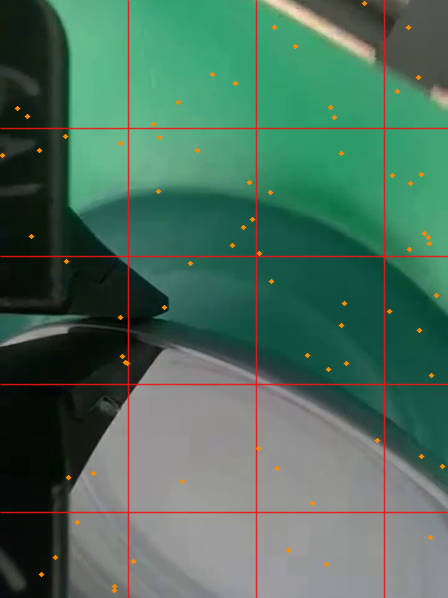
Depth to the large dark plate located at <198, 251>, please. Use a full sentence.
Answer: The large dark plate located at <198, 251> appears at a camera distance of 0.160 m.
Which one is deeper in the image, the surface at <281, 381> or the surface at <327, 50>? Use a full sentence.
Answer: From the camera's viewpoint, the farther of the surface at <327, 50> and the surface at <281, 381> is the surface at <327, 50>.
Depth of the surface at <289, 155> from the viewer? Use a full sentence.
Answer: The distance from the camera to the surface at <289, 155> is 0.148 m.
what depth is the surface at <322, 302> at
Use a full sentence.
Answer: The image puts the surface at <322, 302> at a depth of 0.150 m.
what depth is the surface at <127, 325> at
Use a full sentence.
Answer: Measured from the camera, the surface at <127, 325> is 0.093 m away.
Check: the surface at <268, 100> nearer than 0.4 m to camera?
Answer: yes
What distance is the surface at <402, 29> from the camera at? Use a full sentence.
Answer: The camera's distance to the surface at <402, 29> comes out to 0.143 m.
